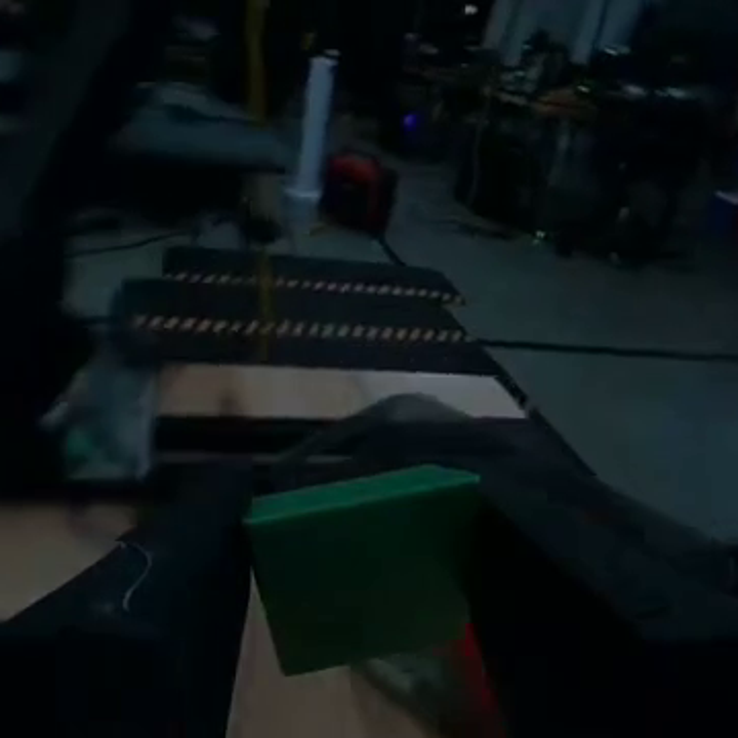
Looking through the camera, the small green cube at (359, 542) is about 9.4 cm away.
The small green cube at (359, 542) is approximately 3.0 cm in width.
